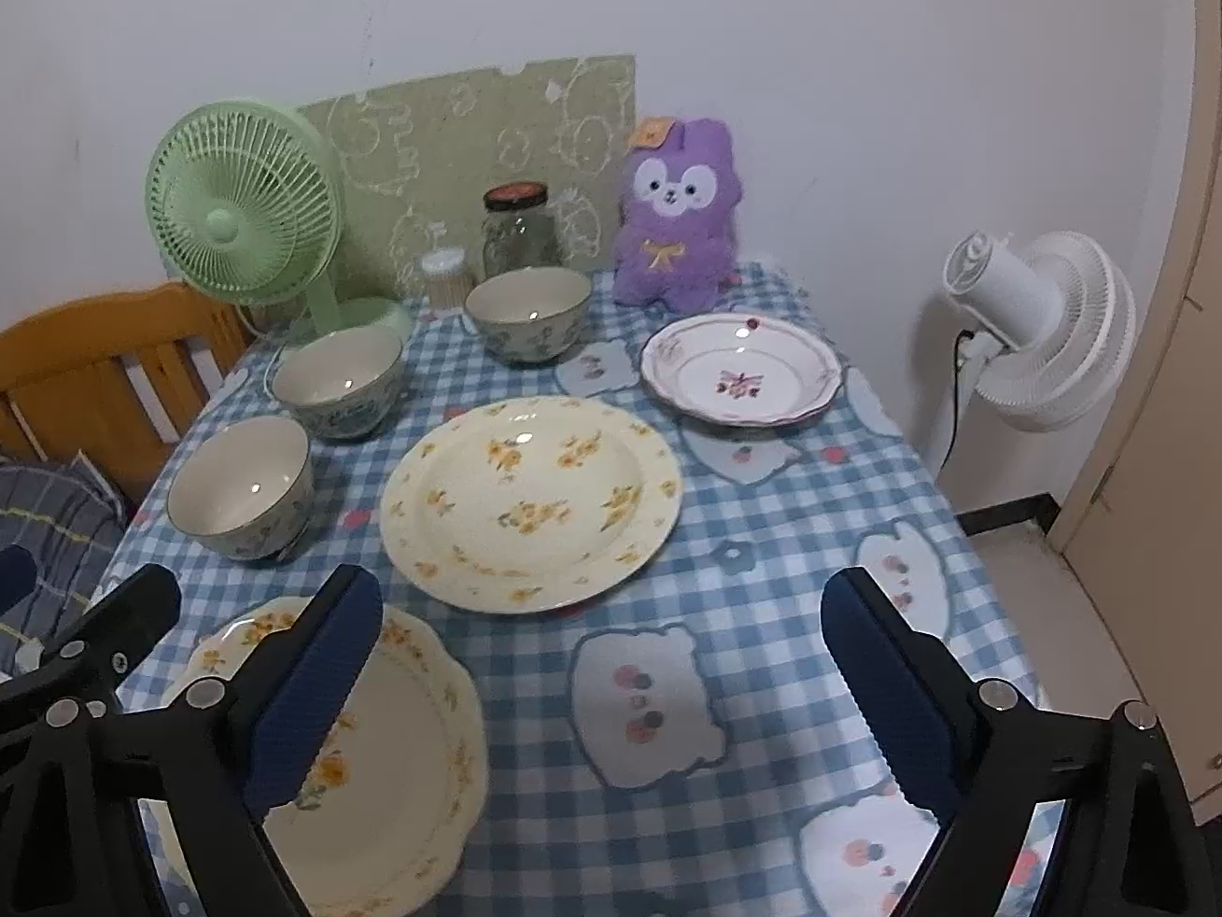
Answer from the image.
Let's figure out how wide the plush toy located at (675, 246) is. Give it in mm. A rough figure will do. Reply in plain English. Approximately 121 mm.
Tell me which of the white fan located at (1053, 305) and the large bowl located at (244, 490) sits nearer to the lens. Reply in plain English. Should be the large bowl.
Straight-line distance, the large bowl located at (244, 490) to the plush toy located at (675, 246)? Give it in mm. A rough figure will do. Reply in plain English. Best guess: 477 mm.
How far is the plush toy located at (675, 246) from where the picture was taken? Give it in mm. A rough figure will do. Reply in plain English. Approximately 590 mm.
